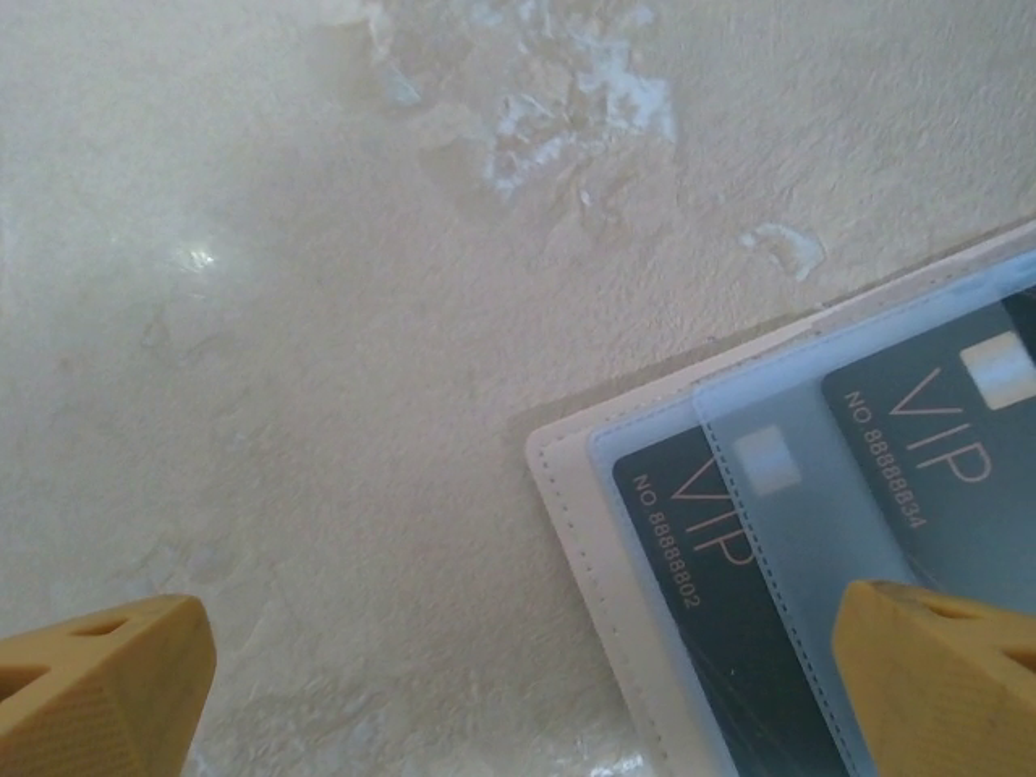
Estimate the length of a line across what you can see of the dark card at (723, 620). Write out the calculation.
Physical span ≈ 1.8 cm
Endpoints: (682, 638), (771, 600)
Apparent span = √((771 − 682)² + (638 − 600)²) = 97 px
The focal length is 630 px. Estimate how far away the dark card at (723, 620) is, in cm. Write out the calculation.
Depth = focal length × physical span / apparent span = 630 × 1.8 / 97 = 11.7 cm
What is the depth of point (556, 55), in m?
0.135
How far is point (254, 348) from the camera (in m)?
0.147
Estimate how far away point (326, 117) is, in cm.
14.7
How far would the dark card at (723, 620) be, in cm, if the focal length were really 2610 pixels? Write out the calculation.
Depth = focal length × physical span / apparent span = 2610 × 1.8 / 97 = 48.4 cm
